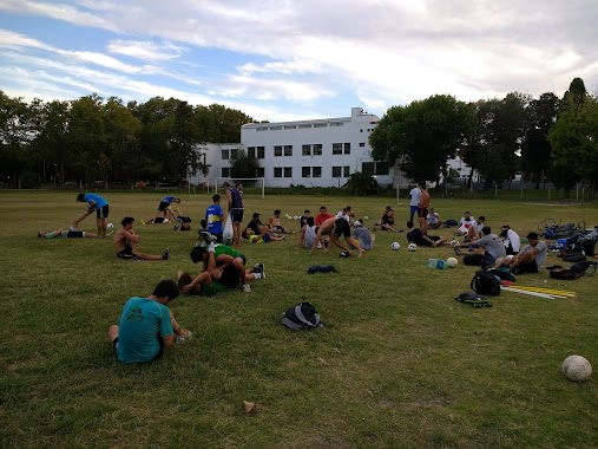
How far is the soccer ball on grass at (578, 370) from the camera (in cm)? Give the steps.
Opposite edges: (561, 368), (592, 368)
Physical size ≈ 32.8 cm
Size in the image = 592 - 561 = 31 px
Focal length ≈ 470 px
Distance from the camera = focal length · physical size / size in the image = 470 · 32.8 / 31 = 497.3 cm
